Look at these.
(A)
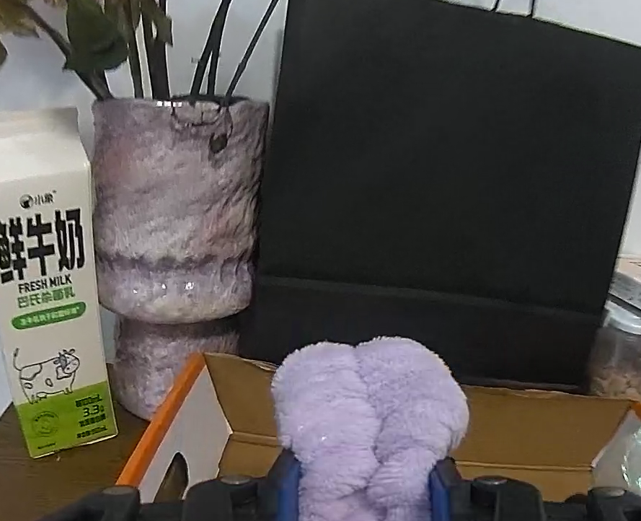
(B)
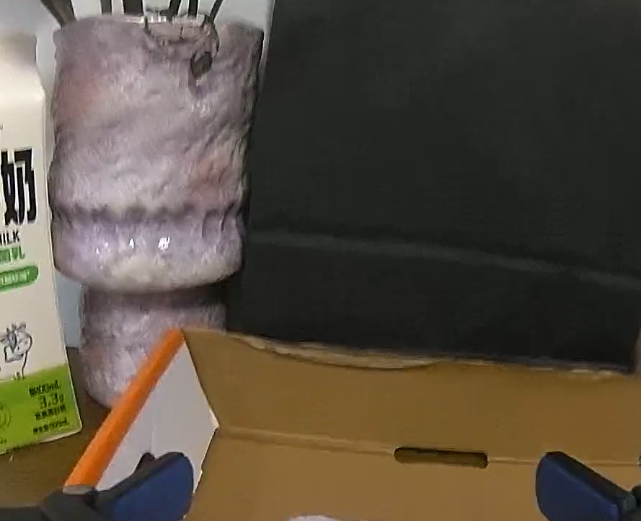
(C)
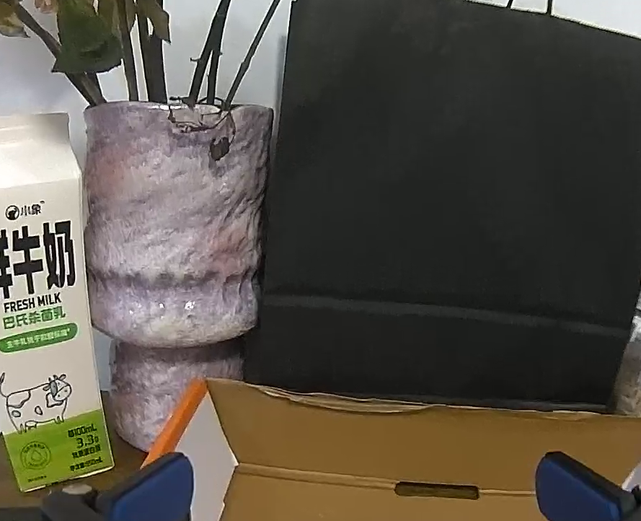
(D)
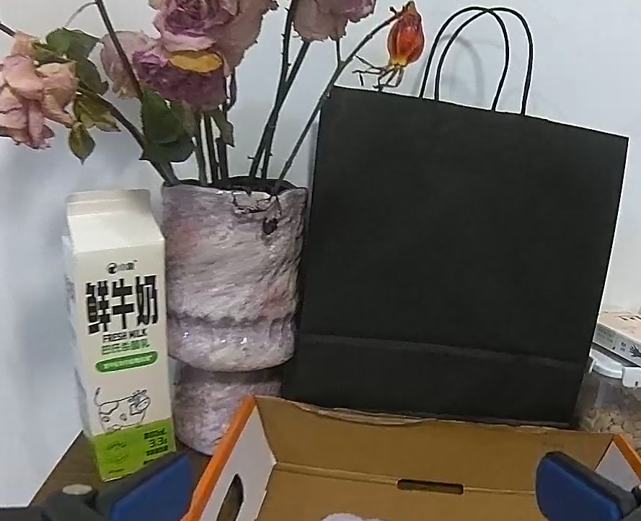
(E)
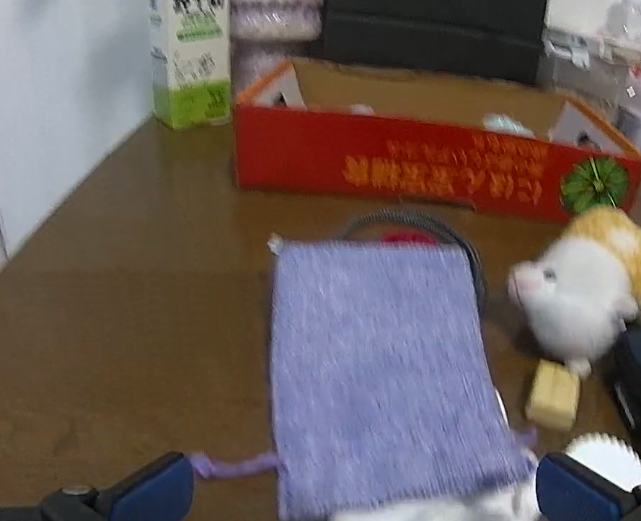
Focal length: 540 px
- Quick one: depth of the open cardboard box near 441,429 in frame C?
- 319 mm
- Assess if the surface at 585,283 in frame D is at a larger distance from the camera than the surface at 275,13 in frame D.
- No
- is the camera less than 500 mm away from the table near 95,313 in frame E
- Yes
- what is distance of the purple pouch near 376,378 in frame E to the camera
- 215 mm
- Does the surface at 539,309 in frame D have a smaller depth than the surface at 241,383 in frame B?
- No
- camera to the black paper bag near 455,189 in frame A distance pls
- 336 mm
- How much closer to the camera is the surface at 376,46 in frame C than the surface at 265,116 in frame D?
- 205 mm
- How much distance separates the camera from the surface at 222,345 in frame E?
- 258 mm
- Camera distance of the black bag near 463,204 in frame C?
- 312 mm
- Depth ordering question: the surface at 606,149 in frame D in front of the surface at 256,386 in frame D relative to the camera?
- Yes
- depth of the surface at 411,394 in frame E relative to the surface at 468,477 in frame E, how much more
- 43 mm
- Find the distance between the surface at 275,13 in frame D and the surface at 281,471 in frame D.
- 422 mm
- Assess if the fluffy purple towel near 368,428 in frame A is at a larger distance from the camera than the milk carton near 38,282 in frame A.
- No
